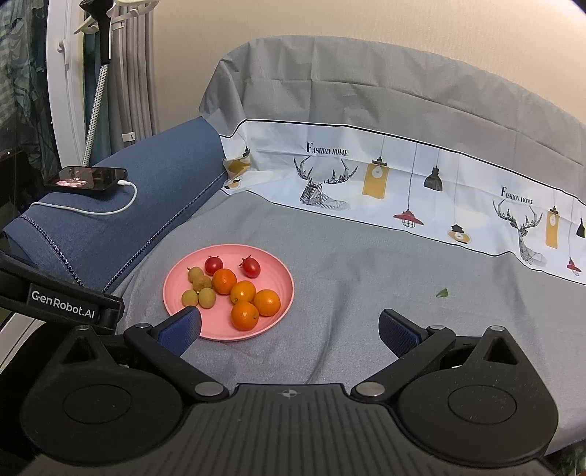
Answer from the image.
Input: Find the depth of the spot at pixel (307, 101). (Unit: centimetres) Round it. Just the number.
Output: 68
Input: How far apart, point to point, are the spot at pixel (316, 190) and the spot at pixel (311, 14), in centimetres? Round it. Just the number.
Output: 61
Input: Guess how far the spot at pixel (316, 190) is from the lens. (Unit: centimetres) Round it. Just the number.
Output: 70
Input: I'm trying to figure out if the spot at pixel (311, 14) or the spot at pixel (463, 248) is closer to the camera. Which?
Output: spot at pixel (463, 248)
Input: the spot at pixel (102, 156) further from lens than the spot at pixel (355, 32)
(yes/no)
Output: Yes.
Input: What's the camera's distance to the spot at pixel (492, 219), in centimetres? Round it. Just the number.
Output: 62
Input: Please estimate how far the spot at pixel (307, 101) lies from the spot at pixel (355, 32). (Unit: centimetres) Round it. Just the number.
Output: 32
